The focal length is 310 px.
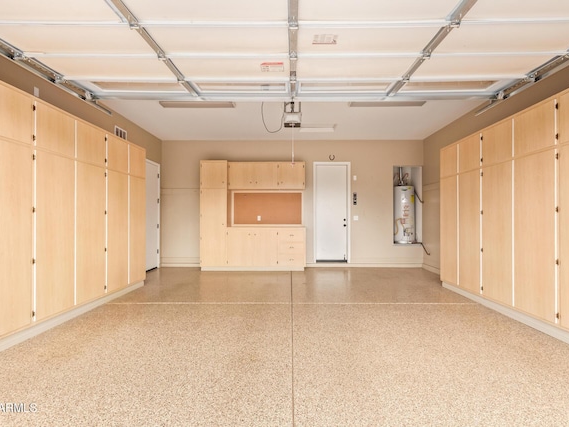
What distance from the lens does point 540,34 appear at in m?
2.58

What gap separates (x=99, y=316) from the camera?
364cm

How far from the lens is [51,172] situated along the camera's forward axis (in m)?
3.20

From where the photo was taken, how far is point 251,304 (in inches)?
162

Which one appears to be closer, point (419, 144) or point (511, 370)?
point (511, 370)

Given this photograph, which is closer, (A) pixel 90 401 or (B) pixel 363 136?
(A) pixel 90 401

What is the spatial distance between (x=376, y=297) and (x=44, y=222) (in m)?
4.18

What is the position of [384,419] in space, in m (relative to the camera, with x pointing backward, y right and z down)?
(-1.80, 0.59, 1.22)

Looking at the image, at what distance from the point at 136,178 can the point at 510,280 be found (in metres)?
5.33

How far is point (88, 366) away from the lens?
8.03 feet

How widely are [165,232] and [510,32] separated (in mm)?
6788

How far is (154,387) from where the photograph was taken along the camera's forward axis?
7.05 feet

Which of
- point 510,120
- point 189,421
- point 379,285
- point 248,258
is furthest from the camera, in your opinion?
point 248,258

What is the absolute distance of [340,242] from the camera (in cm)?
719

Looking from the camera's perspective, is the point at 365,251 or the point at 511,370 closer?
the point at 511,370

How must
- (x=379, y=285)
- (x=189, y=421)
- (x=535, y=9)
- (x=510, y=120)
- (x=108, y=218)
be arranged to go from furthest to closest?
(x=379, y=285) → (x=108, y=218) → (x=510, y=120) → (x=535, y=9) → (x=189, y=421)

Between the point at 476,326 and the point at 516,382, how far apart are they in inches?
46.5

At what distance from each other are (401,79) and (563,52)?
1.43m

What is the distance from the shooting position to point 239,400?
1994mm

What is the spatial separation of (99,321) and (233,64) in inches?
126

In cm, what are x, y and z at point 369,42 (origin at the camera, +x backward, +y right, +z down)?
(-274, 76, -154)

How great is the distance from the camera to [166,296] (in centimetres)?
455

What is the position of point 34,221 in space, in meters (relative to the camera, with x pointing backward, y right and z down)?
(-3.00, -2.44, 0.08)
